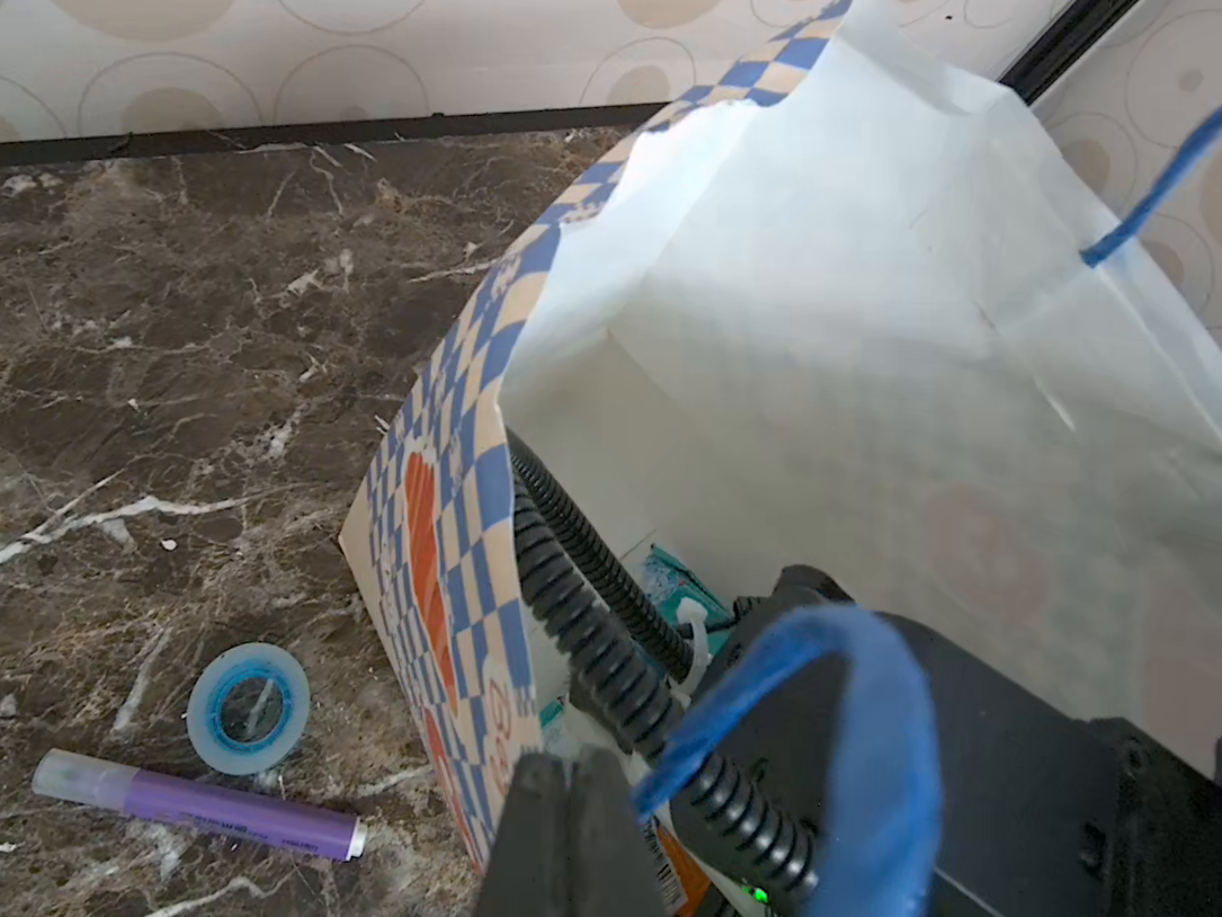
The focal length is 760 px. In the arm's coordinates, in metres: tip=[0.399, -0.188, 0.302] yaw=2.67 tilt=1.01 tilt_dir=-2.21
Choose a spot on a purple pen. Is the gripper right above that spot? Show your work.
Purple pen: at (217, 822)
Going straight down, the gripper lands at: (394, 817)
Error right in the picture: about -0.073 m
Error up in the picture: about -0.002 m
Picture right, in the arm's axes = (cos(yaw), sin(yaw)) = (cos(2.67), sin(2.67)) = (-0.891, 0.454)
Picture up, in the arm's axes = (-sin(yaw), cos(yaw)) = (-0.454, -0.891)
Move = error right * picture right + error up * picture up = -0.073 * (-0.891, 0.454) + (-0.002) * (-0.454, -0.891) = (0.066, -0.031) m
Target = tip + move = (0.399, -0.188) + (0.066, -0.031) = (0.465, -0.219) m
Distance to move = sqrt(0.066^2 + (-0.031)^2) = 0.073 m
Lined up (within 0.02 m)? 0.073 >= 0.02, so no
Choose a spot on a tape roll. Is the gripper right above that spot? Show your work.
Tape roll: at (207, 718)
Going straight down, the gripper lands at: (394, 817)
Error right in the picture: about -0.083 m
Error up in the picture: about 0.034 m
Picture right, in the arm's axes = (cos(yaw), sin(yaw)) = (cos(2.67), sin(2.67)) = (-0.891, 0.454)
Picture up, in the arm's axes = (-sin(yaw), cos(yaw)) = (-0.454, -0.891)
Move = error right * picture right + error up * picture up = -0.083 * (-0.891, 0.454) + 0.034 * (-0.454, -0.891) = (0.059, -0.068) m
Target = tip + move = (0.399, -0.188) + (0.059, -0.068) = (0.458, -0.256) m
Distance to move = sqrt(0.059^2 + (-0.068)^2) = 0.090 m
Lined up (within 0.02 m)? 0.090 >= 0.02, so no
